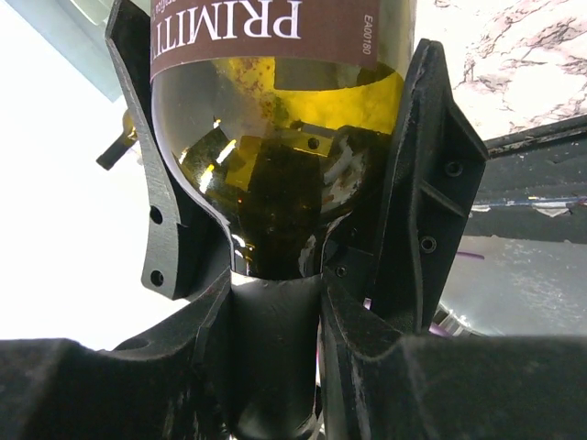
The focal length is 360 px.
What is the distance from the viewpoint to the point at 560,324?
0.548 metres

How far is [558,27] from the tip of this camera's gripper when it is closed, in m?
0.223

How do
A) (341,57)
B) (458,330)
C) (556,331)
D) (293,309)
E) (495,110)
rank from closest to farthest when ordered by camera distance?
(341,57) < (293,309) < (495,110) < (556,331) < (458,330)

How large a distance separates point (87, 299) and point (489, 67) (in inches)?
34.47

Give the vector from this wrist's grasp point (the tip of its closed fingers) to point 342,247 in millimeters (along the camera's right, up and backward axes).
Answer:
(25, 9, -4)

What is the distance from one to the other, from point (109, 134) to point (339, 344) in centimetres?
89.2

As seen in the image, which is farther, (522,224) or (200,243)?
(522,224)

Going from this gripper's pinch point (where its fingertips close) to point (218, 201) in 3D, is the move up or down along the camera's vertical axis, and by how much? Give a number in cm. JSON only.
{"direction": "up", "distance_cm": 2.5}

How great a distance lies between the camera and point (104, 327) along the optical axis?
81.9cm

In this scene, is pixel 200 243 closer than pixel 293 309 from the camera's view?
No

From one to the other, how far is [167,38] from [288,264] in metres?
0.065

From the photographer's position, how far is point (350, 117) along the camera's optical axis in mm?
86

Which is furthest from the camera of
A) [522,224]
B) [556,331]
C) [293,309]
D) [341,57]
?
[556,331]

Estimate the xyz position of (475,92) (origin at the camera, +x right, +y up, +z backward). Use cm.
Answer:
(15.1, 11.0, -30.0)

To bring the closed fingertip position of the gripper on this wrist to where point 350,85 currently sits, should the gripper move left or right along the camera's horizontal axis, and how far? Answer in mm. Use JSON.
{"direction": "right", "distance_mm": 18}

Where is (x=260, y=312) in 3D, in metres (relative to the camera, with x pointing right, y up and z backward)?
(-0.010, -0.026, -0.105)

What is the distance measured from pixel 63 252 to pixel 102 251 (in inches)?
3.20

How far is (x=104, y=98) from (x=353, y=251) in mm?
609

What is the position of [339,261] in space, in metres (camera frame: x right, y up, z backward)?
(0.019, -0.017, -0.154)

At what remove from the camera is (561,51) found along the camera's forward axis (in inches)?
8.80

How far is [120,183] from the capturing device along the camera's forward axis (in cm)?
82.1

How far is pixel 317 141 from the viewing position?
0.086 meters

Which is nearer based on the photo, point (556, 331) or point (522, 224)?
point (522, 224)

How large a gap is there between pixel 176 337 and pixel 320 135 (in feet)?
0.182

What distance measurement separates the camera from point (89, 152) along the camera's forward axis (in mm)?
808

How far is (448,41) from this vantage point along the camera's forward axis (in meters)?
0.277

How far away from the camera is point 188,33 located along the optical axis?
81mm
